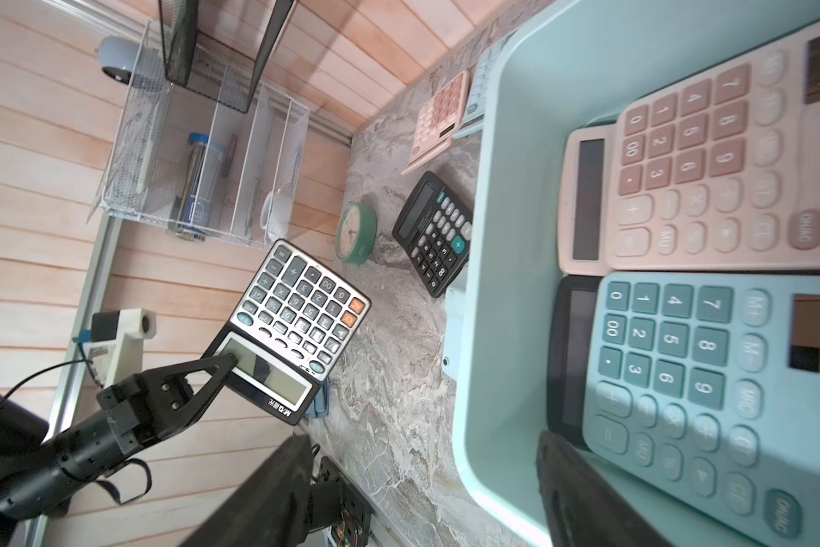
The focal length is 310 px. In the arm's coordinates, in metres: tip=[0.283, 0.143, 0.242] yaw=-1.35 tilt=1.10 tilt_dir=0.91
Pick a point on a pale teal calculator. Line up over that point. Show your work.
Pale teal calculator: pixel (732, 363)
Spot straight below the gripper: (633, 415)
Offset right in the image ≈ 0.052 m
Offset up in the image ≈ 0.027 m
Image right, in the arm's axes = (cos(yaw), sin(yaw)) = (cos(-1.35), sin(-1.35)) = (0.219, -0.976)
Image up, in the arm's axes = (-sin(yaw), cos(yaw)) = (0.976, 0.219)
Move = offset right · image right + offset up · image up = 0.052 · (0.219, -0.976) + 0.027 · (0.976, 0.219) = (0.038, -0.045) m
Target = tip + move = (0.283, 0.143) + (0.038, -0.045) = (0.321, 0.098) m
Distance to move = √(0.038² + (-0.045)²) = 0.059 m
Lined up before moving (within 0.02 m)? 0.059 ≥ 0.02, so no
